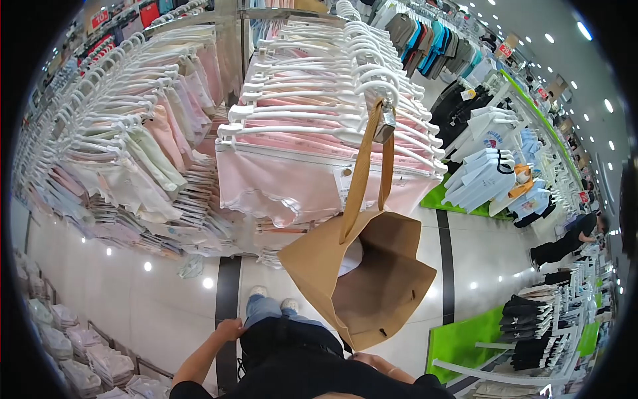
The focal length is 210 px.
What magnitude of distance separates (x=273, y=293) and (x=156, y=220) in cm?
88.4

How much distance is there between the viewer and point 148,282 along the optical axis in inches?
79.07

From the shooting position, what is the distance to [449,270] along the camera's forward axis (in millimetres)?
1401

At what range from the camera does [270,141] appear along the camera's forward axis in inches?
8.36

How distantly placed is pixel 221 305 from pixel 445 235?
5.869 ft

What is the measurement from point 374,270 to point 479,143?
1.22 metres

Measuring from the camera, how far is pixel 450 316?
1227 mm

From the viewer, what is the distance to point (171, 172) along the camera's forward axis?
10.21 inches

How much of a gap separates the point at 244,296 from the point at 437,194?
1636 millimetres

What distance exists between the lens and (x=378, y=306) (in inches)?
11.58

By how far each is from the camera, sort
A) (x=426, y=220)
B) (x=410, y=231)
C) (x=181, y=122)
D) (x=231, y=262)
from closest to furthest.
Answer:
(x=410, y=231), (x=181, y=122), (x=231, y=262), (x=426, y=220)

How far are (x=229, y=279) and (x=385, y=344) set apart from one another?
129.9 centimetres

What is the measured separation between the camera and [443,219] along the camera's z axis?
5.198 feet

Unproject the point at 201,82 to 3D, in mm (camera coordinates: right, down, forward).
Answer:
(-227, -233, 280)

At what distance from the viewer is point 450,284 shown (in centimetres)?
133.8

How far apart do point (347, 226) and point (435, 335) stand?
1.56m

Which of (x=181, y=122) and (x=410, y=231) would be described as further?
(x=181, y=122)

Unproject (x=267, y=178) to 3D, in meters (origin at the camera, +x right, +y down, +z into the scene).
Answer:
(-0.070, -0.036, 0.254)

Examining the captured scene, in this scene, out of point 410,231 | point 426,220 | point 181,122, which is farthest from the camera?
point 426,220

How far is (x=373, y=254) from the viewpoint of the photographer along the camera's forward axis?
16.54 inches

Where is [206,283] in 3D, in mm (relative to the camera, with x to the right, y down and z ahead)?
(-1654, 1093, 2430)
